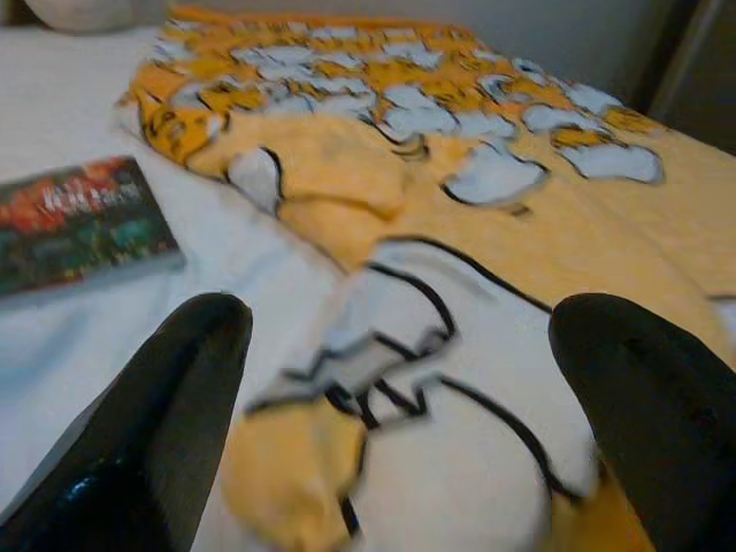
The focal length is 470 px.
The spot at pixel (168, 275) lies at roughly 35.2 cm from the camera.
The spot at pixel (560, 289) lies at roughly 28.2 cm from the camera.
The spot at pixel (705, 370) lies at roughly 6.7 cm from the camera.
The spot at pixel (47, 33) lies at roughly 96.4 cm from the camera.
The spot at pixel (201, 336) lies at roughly 7.9 cm from the camera.
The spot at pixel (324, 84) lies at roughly 76.0 cm from the camera.
